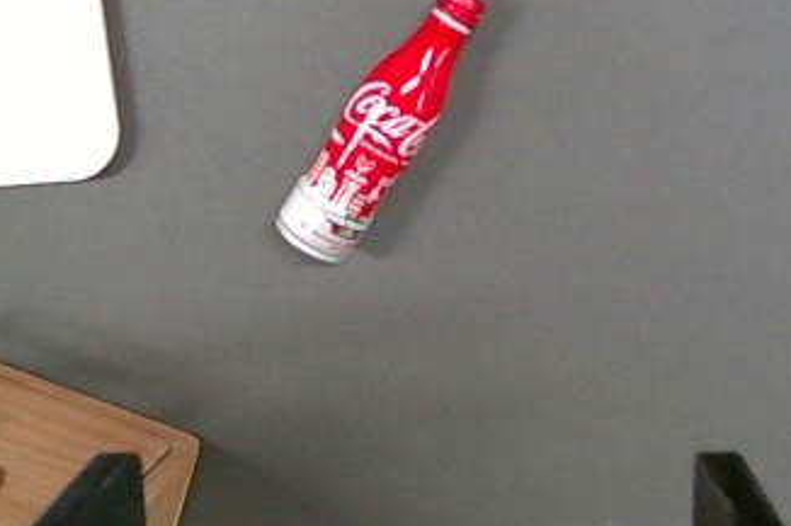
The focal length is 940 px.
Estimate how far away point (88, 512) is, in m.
0.121
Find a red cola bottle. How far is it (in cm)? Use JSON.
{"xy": [389, 122], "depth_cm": 57.4}
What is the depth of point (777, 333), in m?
0.616
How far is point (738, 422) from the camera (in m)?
0.627
